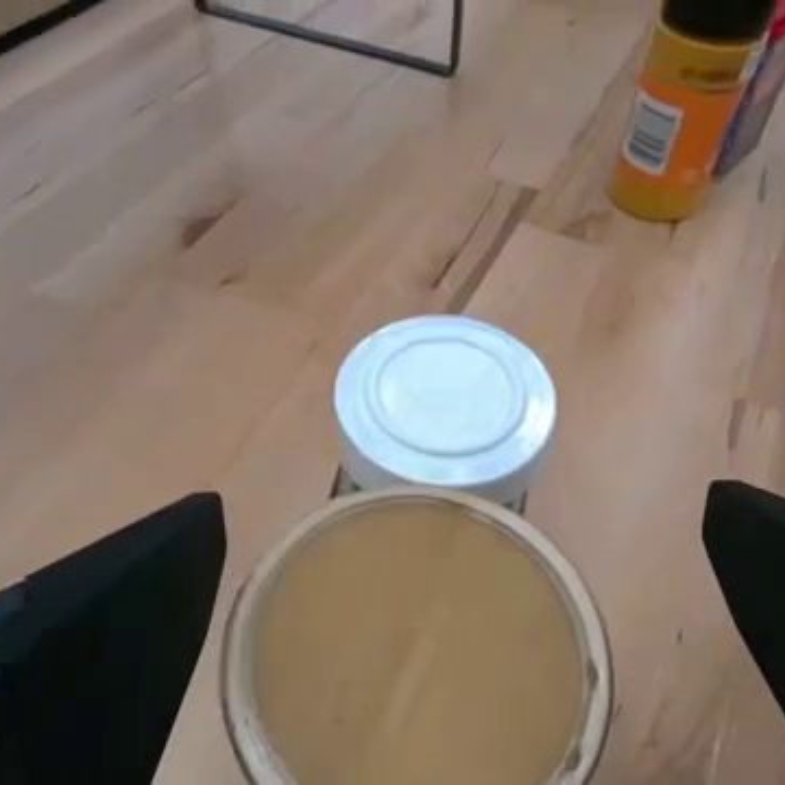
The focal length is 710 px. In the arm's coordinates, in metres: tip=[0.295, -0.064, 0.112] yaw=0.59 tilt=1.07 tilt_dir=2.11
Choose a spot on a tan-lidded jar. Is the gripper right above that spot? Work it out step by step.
Tan-lidded jar: at (417, 668)
Going straight down, the gripper lands at: (451, 556)
Error right in the picture: about -0.005 m
Error up in the picture: about -0.017 m
Picture right, in the arm's axes = (cos(yaw), sin(yaw)) = (cos(0.59), sin(0.59)) = (0.831, 0.556)
Picture up, in the arm's axes = (-sin(yaw), cos(yaw)) = (-0.556, 0.831)
Move = error right * picture right + error up * picture up = -0.005 * (0.831, 0.556) + (-0.017) * (-0.556, 0.831) = (0.005, -0.017) m
New position = tip + move = (0.295, -0.064) + (0.005, -0.017) = (0.300, -0.081) m
Length of the move = sqrt(0.005^2 + (-0.017)^2) = 0.018 m
Lined up (within 0.02 m)? 0.018 < 0.02, so yes
